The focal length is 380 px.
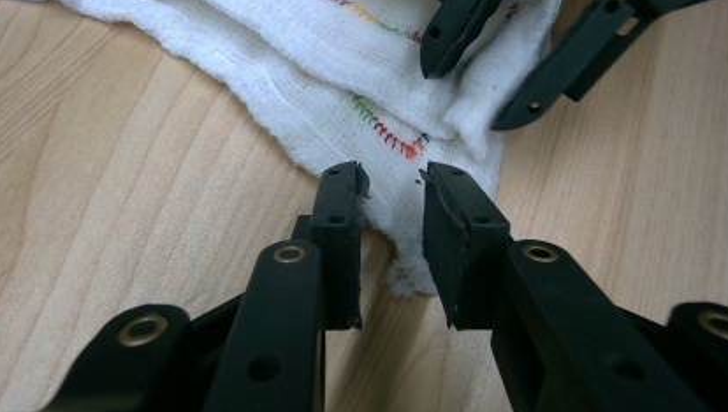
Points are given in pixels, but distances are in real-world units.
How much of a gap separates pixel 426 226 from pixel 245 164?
0.194 ft

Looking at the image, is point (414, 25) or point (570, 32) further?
point (414, 25)

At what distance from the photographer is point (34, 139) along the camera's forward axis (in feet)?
0.374

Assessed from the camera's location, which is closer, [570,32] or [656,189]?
[570,32]

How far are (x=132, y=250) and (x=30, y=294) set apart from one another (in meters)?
0.026

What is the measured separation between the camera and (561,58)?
0.319ft

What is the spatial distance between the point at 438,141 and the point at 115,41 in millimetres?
113

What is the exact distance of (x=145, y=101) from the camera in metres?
0.121

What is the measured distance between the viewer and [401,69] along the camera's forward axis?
0.405 feet

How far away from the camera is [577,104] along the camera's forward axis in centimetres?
13.1

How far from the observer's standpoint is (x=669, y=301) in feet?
0.356

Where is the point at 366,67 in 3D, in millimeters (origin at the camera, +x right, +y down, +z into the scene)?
(1, -44, 122)

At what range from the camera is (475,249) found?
62 millimetres

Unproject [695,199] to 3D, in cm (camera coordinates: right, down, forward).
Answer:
(10.6, -0.2, 12.1)

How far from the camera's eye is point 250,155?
116 millimetres

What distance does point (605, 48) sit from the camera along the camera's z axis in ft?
0.346

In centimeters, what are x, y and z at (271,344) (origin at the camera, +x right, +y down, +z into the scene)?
(-1.1, 1.6, 4.5)

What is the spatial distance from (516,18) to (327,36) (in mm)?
58

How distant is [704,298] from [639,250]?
21 millimetres

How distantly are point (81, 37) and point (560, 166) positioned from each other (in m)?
0.164
